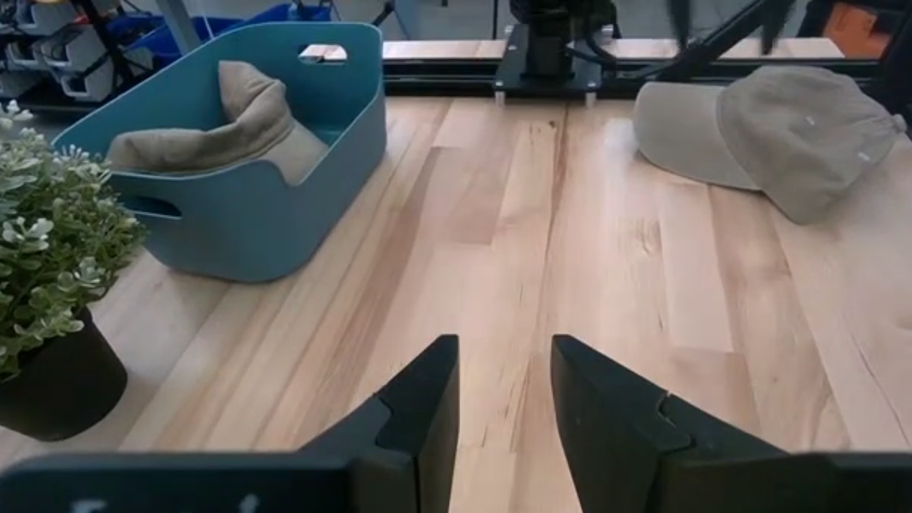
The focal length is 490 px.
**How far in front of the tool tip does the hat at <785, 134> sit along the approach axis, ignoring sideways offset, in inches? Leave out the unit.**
13

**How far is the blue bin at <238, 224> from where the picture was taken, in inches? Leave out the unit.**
14

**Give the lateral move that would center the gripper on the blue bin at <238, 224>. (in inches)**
left by 7

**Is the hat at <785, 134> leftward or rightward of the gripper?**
right

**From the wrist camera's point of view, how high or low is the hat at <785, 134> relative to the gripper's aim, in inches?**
up by 1

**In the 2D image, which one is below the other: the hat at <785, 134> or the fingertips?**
the fingertips

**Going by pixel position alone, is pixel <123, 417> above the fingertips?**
no

